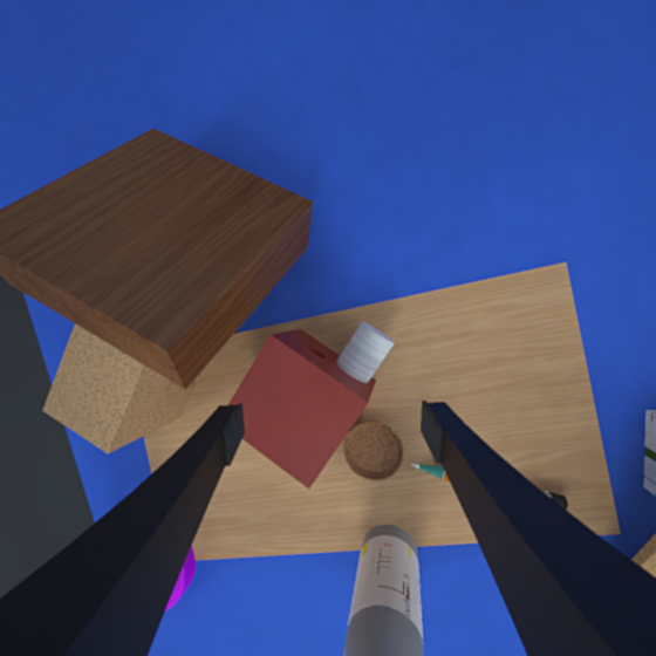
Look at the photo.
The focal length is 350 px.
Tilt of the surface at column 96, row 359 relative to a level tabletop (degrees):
0°
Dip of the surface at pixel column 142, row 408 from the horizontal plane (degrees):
90°
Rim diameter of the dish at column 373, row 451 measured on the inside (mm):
48mm
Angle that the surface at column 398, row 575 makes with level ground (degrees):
90°
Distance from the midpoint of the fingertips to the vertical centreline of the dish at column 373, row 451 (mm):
76mm
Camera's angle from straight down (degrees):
13°
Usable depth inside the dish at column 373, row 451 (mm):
6mm
